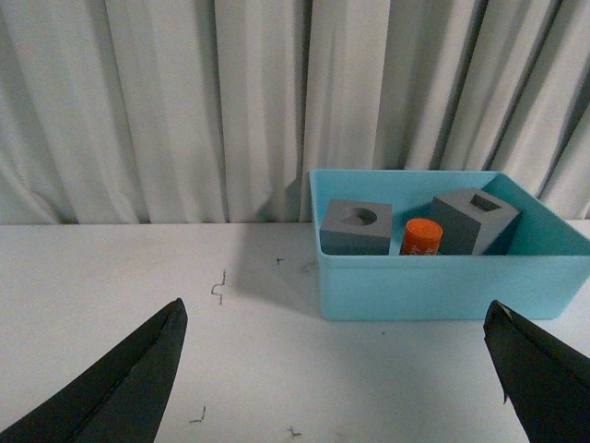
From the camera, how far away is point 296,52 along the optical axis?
1.604ft

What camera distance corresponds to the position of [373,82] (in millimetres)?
504

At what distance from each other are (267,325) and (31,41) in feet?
1.50

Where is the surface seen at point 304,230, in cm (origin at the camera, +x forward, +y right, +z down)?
(62.1, 1.6, 0.6)

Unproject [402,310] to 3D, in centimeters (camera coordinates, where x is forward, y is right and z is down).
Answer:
(43.1, 12.6, 9.8)

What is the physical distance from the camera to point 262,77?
19.62 inches

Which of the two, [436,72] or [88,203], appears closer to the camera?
[436,72]

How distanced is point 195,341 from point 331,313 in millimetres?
159

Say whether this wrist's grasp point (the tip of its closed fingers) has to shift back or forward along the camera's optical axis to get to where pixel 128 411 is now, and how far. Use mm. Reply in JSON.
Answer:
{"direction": "back", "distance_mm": 29}

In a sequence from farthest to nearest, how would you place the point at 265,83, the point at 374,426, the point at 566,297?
the point at 265,83
the point at 566,297
the point at 374,426

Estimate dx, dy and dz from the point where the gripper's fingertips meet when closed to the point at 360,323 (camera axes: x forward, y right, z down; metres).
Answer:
(0.341, 0.071, 0.095)

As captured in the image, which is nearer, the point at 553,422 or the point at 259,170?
the point at 553,422

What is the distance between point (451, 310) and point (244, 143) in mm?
359

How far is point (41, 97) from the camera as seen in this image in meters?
0.49

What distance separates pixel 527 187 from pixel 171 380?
0.70 meters

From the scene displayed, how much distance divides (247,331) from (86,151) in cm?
36.3

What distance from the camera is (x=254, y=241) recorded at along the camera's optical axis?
0.59 meters

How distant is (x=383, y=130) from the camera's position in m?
0.57

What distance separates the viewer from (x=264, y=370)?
385 mm

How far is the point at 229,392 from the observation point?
1.188 feet

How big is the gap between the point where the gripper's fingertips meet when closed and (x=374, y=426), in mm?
290

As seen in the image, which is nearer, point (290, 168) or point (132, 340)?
point (132, 340)

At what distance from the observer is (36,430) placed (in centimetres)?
5.9

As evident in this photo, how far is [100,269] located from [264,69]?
364mm

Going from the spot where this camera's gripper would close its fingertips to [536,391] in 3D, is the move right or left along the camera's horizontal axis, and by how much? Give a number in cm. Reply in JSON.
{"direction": "right", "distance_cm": 4.5}

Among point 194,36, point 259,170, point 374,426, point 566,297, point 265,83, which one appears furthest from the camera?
point 259,170

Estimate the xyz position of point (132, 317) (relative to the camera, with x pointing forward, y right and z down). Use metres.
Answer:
(0.448, -0.199, 0.110)
